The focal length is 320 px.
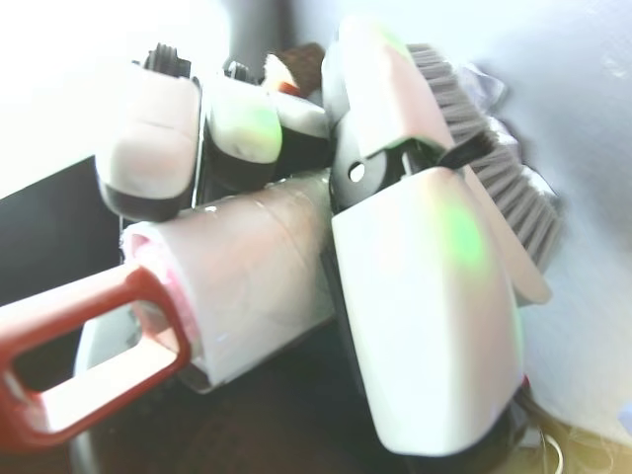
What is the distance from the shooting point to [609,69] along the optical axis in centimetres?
15.4

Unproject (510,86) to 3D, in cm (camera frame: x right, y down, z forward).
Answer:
(13.1, -11.5, 20.7)

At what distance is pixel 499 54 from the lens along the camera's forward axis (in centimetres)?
20.2

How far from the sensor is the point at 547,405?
1.205ft

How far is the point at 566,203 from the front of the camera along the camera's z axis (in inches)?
8.57

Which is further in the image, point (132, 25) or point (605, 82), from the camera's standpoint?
point (132, 25)

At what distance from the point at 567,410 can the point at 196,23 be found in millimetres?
655

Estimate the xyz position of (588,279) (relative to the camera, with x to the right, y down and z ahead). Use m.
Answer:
(0.210, 0.020, 0.234)

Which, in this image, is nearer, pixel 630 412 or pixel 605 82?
pixel 605 82

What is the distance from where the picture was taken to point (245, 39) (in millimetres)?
450

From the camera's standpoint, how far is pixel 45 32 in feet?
1.058

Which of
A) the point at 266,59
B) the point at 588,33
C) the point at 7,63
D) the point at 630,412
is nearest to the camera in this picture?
the point at 588,33

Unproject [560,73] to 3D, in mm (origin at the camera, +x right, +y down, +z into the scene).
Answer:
(143, -107, 176)

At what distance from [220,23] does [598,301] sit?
529 millimetres

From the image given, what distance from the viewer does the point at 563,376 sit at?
12.45 inches

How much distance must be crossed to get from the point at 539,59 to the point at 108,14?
43.7 cm

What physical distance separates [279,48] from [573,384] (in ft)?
1.932

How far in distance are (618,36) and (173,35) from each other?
457mm

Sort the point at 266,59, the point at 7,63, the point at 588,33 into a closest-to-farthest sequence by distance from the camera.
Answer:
the point at 588,33 → the point at 7,63 → the point at 266,59

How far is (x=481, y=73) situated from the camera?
22.0 centimetres

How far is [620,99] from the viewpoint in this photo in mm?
157

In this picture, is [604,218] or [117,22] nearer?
[604,218]

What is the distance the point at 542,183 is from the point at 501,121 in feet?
0.180
